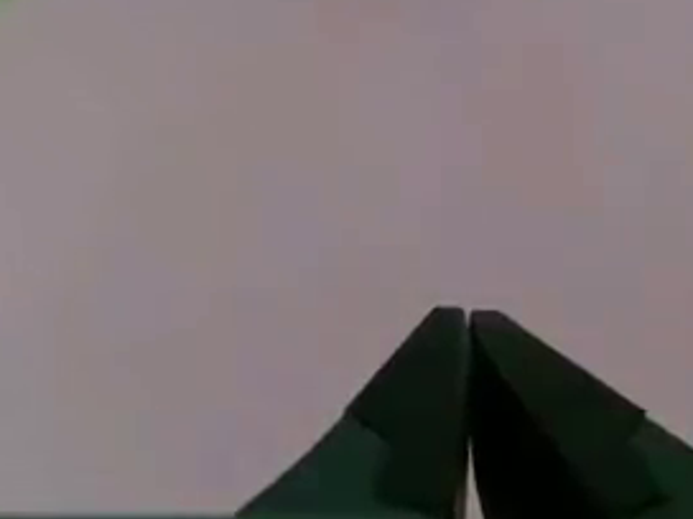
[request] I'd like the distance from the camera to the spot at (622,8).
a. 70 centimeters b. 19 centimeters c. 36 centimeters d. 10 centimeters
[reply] b
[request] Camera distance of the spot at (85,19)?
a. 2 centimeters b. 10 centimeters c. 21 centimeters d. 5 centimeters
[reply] c
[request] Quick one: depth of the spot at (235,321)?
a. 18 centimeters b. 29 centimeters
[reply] a
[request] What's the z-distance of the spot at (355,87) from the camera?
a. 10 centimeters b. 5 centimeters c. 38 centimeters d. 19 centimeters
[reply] d
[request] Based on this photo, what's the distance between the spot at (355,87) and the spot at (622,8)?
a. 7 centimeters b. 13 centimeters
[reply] a
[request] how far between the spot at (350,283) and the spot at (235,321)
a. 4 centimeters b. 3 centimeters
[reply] b
